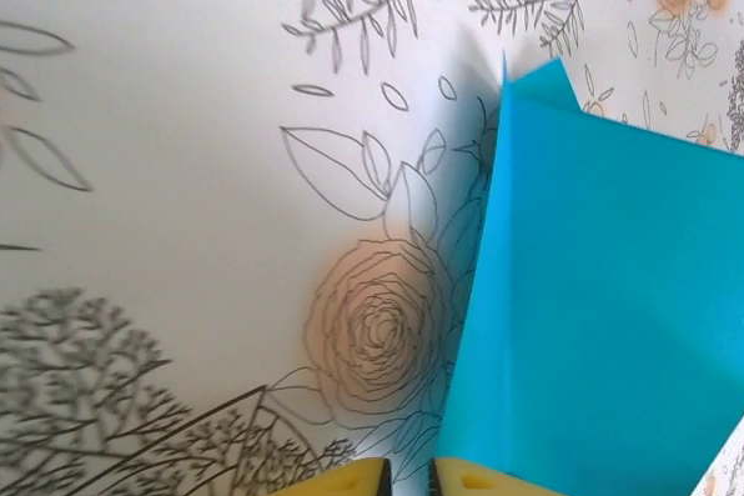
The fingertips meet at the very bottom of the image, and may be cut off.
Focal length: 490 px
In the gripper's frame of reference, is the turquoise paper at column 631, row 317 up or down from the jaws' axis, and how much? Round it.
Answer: up: 2 cm
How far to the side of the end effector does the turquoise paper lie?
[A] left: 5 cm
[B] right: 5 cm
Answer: [B]
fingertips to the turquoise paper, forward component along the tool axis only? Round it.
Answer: 3 cm
